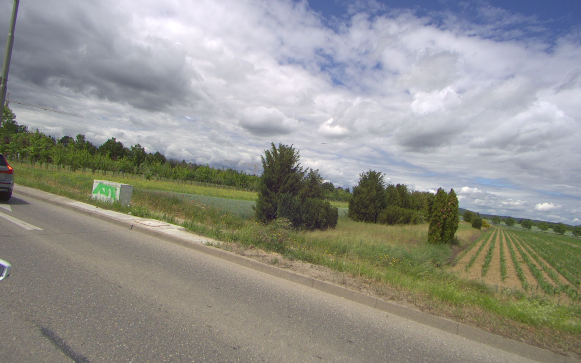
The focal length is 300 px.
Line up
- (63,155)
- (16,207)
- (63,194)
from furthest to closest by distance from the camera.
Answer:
1. (63,155)
2. (63,194)
3. (16,207)

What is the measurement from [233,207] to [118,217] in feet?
46.4

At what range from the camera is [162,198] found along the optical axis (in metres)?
19.7

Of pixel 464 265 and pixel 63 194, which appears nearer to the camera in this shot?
pixel 63 194

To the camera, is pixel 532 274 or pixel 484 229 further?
pixel 484 229

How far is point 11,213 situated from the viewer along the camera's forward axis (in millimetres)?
7440

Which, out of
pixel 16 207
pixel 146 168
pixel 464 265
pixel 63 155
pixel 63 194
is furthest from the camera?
pixel 146 168

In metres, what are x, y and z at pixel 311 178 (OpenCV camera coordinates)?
(1.49, -0.78, 22.52)

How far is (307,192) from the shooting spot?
22.3 m

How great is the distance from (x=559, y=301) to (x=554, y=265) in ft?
41.1

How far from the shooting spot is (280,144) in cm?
1939

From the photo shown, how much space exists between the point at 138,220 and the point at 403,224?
33.2 meters

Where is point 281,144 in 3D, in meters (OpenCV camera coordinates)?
(-0.65, -2.80, 19.34)

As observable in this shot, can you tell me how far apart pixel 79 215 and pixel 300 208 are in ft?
36.0

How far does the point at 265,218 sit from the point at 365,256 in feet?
25.9

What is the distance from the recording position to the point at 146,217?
8.66 meters

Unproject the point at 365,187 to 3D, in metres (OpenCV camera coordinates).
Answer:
(7.59, -0.18, 30.97)

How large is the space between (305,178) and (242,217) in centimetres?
507

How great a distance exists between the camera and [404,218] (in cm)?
3293

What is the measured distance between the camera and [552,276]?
16439 millimetres

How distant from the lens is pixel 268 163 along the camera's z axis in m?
19.1

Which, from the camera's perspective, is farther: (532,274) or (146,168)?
(146,168)

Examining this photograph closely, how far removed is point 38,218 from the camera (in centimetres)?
729
